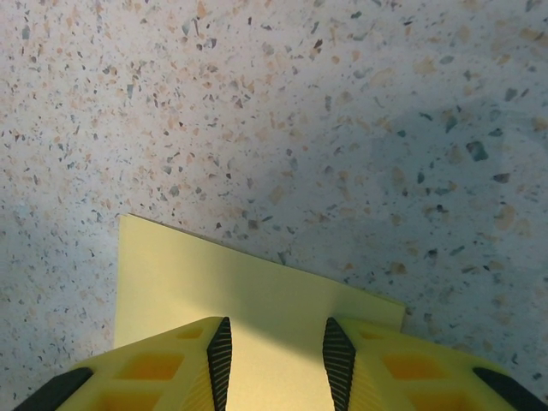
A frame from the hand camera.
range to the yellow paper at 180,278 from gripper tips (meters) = 0.039
